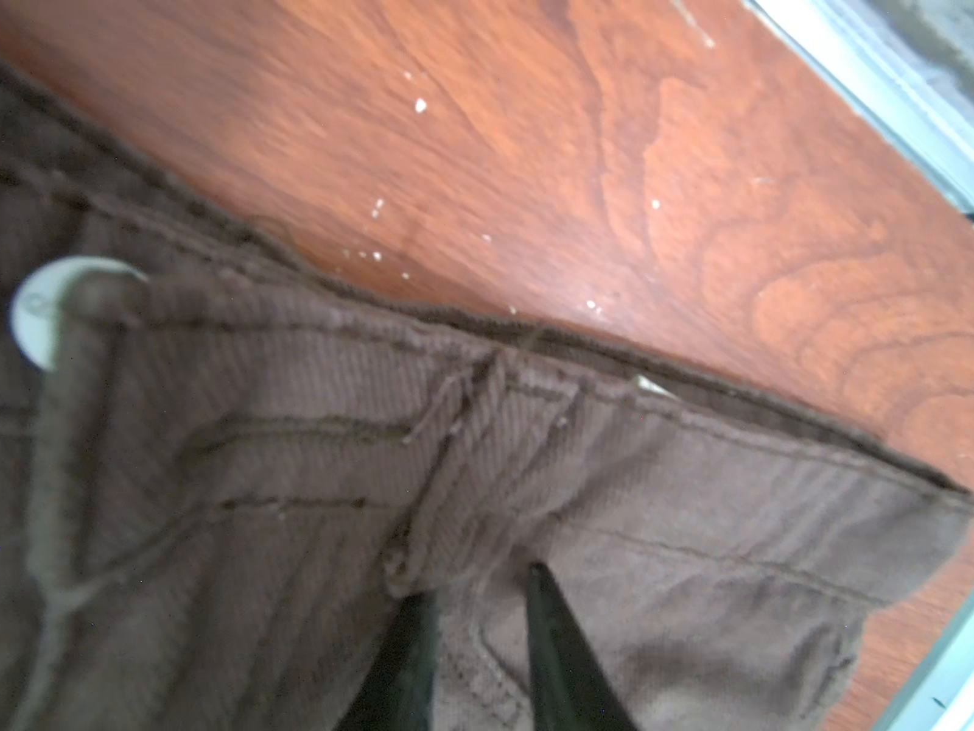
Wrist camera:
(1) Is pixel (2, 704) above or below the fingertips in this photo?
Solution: below
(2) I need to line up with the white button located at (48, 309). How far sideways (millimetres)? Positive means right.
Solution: -65
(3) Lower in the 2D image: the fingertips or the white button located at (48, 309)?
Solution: the fingertips
